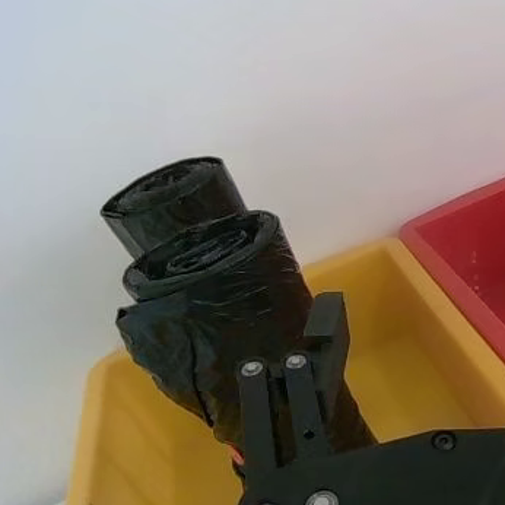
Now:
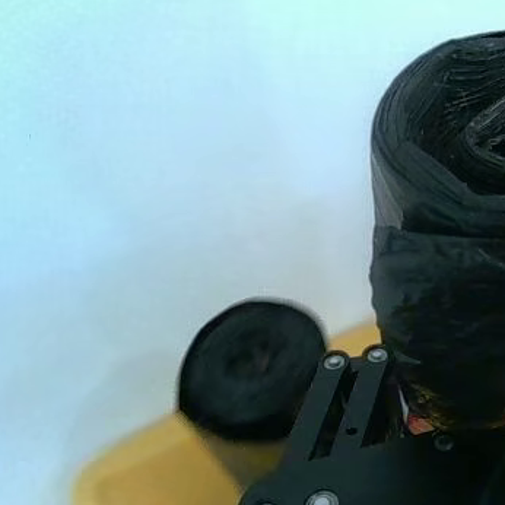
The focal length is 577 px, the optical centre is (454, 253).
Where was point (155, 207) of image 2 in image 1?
[129, 114]
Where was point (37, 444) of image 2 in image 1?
[70, 330]
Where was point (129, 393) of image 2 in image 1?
hidden
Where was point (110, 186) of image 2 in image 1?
[91, 92]
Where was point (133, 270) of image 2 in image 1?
[121, 170]
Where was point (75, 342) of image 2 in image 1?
[85, 232]
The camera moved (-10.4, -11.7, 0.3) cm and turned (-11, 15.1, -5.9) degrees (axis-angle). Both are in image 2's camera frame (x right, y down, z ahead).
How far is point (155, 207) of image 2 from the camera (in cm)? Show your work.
In image 1: (129, 114)
Lens distortion: small
With the camera's turn undone = (129, 114) rotated by (11, -15.1, 5.9) degrees = (-127, -114)
Shift in y = -114 - 207 = -321 px
Pixels from centre = -114 - 253 = -367 px
Depth = (focal length · move down - pixels from centre · move ahead) / shift = (577 · (-11.7) - (-367) · 0.3) / (-321) = (-6750.9 - (-110.1)) / (-321) = -6640.8 / (-321) = 20.7 cm
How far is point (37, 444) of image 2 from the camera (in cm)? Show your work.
In image 1: (70, 330)
Lens distortion: too large to triangulate
Depth ≈ 23.8 cm
